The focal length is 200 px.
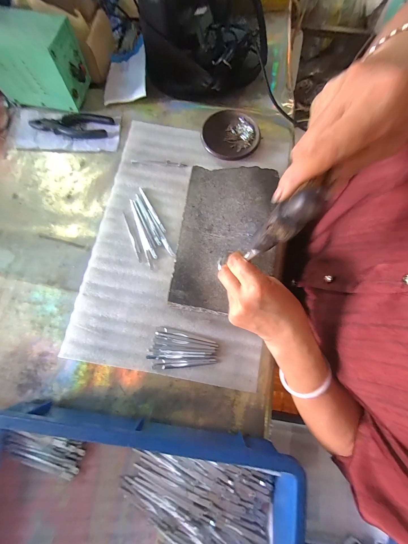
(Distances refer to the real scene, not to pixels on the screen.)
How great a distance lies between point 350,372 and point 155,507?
324 mm

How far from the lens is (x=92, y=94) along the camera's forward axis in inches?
18.03

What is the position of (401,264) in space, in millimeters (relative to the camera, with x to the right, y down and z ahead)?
(190, -7, 195)

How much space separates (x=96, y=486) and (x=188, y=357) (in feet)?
0.720

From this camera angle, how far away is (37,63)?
352 millimetres

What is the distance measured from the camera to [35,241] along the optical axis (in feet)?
1.238

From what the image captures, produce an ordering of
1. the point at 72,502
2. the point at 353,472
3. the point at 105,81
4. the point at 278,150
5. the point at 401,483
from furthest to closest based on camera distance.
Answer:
1. the point at 105,81
2. the point at 278,150
3. the point at 72,502
4. the point at 353,472
5. the point at 401,483

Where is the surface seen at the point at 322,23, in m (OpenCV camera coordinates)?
(0.607, -1.270, 1.034)

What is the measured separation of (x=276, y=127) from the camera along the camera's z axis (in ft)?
1.384

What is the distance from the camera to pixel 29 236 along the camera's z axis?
378 millimetres

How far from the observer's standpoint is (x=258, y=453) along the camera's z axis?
0.814 ft

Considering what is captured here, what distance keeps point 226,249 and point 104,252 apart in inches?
8.68

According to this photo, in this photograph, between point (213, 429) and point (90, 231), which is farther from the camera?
point (90, 231)

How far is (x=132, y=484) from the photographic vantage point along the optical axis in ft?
0.956

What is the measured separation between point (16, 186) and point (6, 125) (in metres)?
0.158

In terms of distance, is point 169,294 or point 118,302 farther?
point 118,302

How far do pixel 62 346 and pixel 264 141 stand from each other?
0.531 meters

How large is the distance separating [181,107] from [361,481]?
655 millimetres

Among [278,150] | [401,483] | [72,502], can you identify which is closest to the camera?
[401,483]

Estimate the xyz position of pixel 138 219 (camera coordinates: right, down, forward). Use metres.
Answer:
(-0.122, -0.098, 0.376)

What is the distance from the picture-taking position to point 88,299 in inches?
13.74

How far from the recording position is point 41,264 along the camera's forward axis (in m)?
0.368

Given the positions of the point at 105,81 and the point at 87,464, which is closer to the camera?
the point at 87,464
